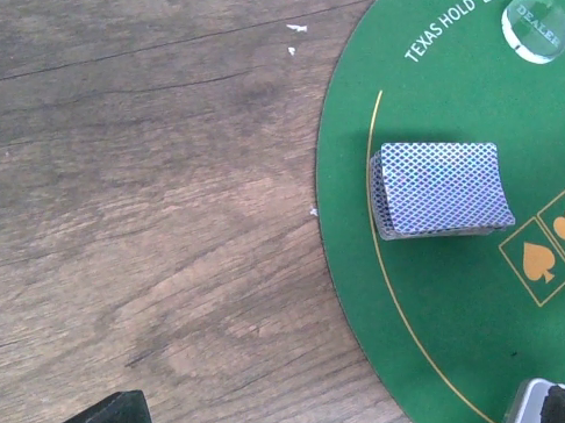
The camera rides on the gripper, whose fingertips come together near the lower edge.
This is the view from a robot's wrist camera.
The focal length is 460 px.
How far are the fingers' ends from the blue-and-white diamond-backed card?
(1) 22.5 centimetres (2) 10.3 centimetres (3) 4.7 centimetres
Answer: 1
